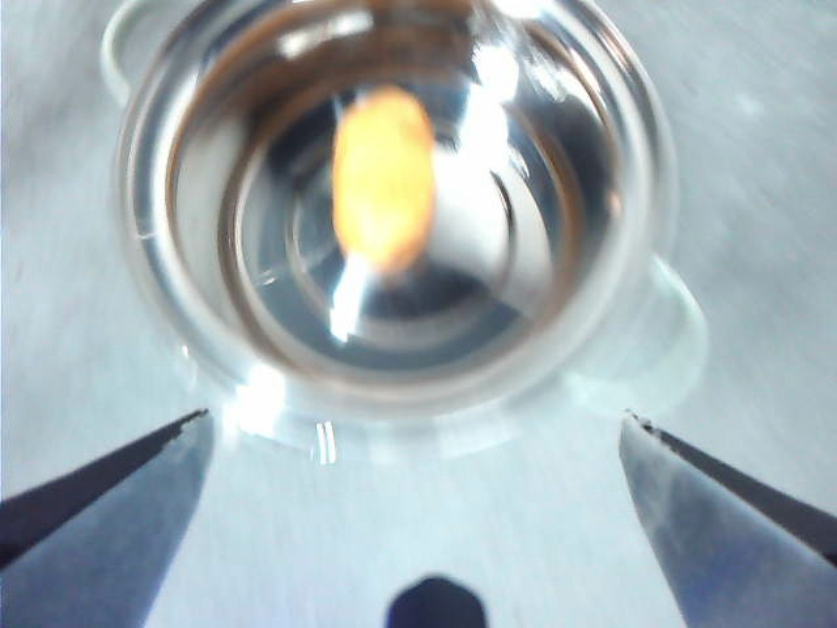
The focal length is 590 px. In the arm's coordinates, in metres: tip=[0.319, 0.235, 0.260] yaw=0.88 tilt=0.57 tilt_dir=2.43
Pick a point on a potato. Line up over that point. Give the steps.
Potato: pixel (383, 177)
Spot straight below the gripper: (422, 427)
Gap right in the image ~ -0.020 m
Gap up in the image ~ 0.117 m
Image right, in the arm's axes = (cos(yaw), sin(yaw)) = (cos(0.88), sin(0.88)) = (0.637, 0.771)
Image up, in the arm's axes = (-sin(yaw), cos(yaw)) = (-0.771, 0.637)
Move = gap right * image right + gap up * image up = -0.020 * (0.637, 0.771) + 0.117 * (-0.771, 0.637) = (-0.103, 0.059) m
Goal = tip + move = (0.319, 0.235) + (-0.103, 0.059) = (0.216, 0.294) m
Distance to move = sqrt((-0.103)**2 + 0.059**2) = 0.119 m
Already lined up (within 0.02 m)? 0.119 >= 0.02, so no
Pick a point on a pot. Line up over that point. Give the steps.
Pot: pixel (294, 288)
Spot straight below the gripper: (422, 427)
Gap right in the image ~ -0.074 m
Gap up in the image ~ 0.079 m
Image right, in the arm's axes = (cos(yaw), sin(yaw)) = (cos(0.88), sin(0.88)) = (0.637, 0.771)
Image up, in the arm's axes = (-sin(yaw), cos(yaw)) = (-0.771, 0.637)
Move = gap right * image right + gap up * image up = -0.074 * (0.637, 0.771) + 0.079 * (-0.771, 0.637) = (-0.108, -0.007) m
Goal = tip + move = (0.319, 0.235) + (-0.108, -0.007) = (0.211, 0.228) m
Distance to move = sqrt((-0.108)**2 + (-0.007)**2) = 0.108 m
Already lined up (within 0.02 m)? 0.108 >= 0.02, so no
